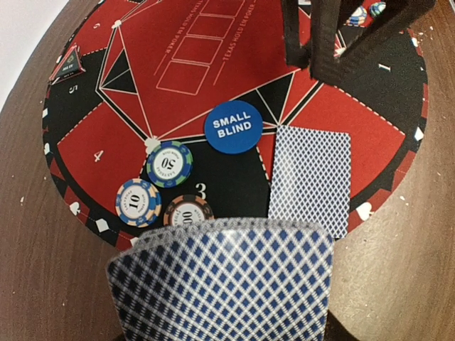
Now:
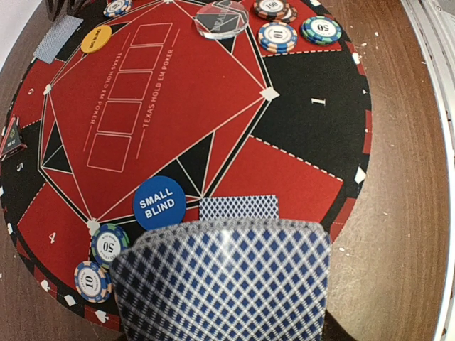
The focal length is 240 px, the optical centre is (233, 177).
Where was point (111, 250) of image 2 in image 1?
[170, 167]
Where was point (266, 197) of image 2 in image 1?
[340, 134]
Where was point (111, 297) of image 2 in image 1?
[156, 221]
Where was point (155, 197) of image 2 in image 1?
[231, 119]
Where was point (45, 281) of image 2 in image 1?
[76, 203]
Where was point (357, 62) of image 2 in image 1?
[416, 45]
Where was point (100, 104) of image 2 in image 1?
[177, 37]
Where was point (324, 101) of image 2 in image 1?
[389, 68]
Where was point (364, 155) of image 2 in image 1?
[422, 118]
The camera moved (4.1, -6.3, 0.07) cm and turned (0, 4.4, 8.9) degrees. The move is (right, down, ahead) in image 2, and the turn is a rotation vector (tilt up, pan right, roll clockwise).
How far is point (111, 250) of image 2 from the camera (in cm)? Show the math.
Match in image 1: (170, 167)
Lens distortion: too large to triangulate
Depth: about 18.5 cm
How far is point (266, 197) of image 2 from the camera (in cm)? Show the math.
Match in image 1: (340, 134)
Lens distortion: too large to triangulate
Depth: about 18.8 cm
